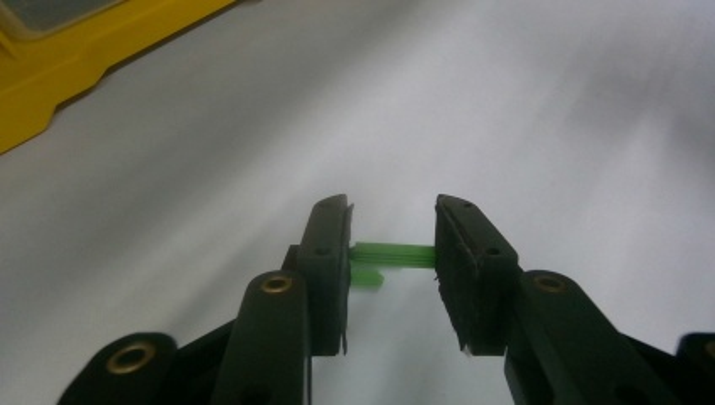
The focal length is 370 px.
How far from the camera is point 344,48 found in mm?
193

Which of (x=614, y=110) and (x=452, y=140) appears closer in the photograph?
(x=452, y=140)

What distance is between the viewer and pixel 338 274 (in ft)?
0.24

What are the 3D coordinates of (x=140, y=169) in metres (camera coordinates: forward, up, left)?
(0.146, 0.013, 0.087)

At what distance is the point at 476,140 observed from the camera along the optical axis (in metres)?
0.18

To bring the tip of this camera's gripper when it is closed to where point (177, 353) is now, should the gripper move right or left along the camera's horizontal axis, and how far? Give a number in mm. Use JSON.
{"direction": "left", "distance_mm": 38}

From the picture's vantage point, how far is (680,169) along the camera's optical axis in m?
0.20

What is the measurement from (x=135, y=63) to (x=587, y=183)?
226 millimetres

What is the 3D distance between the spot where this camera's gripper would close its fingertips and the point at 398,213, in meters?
0.05

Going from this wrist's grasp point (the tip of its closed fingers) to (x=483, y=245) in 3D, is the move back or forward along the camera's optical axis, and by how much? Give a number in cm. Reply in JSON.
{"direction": "back", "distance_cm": 3.8}

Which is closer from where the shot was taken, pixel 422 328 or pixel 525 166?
pixel 422 328

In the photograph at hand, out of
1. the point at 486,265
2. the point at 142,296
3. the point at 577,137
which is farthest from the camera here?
the point at 577,137

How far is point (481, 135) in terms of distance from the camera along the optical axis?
0.19 meters

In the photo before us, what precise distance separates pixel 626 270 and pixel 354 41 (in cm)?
17.6

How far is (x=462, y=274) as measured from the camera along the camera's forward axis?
7.9 centimetres

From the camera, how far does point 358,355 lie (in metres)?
0.14

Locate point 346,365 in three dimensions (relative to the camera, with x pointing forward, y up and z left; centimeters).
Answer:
(13.2, -5.9, 0.4)

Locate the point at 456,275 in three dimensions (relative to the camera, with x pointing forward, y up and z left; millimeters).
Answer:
(84, -17, -22)

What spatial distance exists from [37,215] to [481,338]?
0.15 meters

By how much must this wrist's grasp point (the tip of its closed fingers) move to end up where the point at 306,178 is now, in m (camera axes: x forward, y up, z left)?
(0.045, 0.018, 0.032)

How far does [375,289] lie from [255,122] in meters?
0.09

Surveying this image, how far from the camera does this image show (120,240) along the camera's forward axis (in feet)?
0.44

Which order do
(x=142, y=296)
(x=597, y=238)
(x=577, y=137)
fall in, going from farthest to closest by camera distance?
(x=577, y=137), (x=597, y=238), (x=142, y=296)

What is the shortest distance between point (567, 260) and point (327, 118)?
5.08 inches

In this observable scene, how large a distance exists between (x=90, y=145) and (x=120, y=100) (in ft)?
0.08

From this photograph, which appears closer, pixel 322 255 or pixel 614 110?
pixel 322 255

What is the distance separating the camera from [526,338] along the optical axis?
0.06m
